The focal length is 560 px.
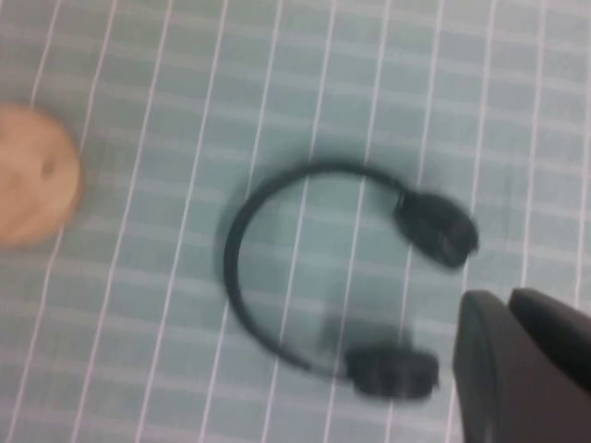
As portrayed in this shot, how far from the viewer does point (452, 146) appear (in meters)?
0.498

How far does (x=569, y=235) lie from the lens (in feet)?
1.595

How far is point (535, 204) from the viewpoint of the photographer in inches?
19.31

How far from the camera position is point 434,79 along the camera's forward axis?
511 mm

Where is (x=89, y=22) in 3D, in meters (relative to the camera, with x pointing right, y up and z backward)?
(-0.179, 0.185, -0.506)

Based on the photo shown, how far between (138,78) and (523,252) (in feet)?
1.207

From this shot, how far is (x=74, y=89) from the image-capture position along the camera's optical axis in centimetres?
49.2

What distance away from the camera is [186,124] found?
491 millimetres

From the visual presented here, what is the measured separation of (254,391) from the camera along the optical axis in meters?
0.448

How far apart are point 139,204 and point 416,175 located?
0.241 metres

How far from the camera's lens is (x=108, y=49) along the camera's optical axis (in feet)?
1.646

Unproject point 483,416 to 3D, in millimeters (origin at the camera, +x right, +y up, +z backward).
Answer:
(35, -34, -100)

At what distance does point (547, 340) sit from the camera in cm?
9.5

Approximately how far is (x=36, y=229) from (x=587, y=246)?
460 millimetres

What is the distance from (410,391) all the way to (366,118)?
23.7 cm

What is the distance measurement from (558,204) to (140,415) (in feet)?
1.289

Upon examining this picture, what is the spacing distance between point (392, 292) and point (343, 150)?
0.131 m

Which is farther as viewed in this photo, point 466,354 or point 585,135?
point 585,135

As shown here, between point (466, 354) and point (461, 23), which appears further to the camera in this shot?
point (461, 23)

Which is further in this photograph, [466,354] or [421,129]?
[421,129]

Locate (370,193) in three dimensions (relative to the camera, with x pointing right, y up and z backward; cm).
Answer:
(7.2, 3.0, -48.6)
